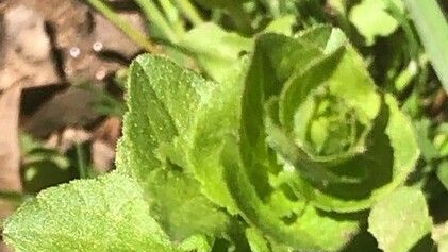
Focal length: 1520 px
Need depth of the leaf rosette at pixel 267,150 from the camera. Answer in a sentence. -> As far as I can tell, the leaf rosette at pixel 267,150 is 14.7 cm from the camera.
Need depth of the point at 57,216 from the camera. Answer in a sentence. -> As far as I can tell, the point at 57,216 is 16.2 cm from the camera.
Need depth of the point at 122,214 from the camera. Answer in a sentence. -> As far as I can tell, the point at 122,214 is 16.1 cm from the camera.
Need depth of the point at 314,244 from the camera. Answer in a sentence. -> As far as I can tell, the point at 314,244 is 14.3 cm from the camera.
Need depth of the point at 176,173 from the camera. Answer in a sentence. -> As far as I can tell, the point at 176,173 is 14.8 cm from the camera.
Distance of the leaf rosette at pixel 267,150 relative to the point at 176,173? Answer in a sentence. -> The straight-line distance between the point at 176,173 and the leaf rosette at pixel 267,150 is 0.9 cm.
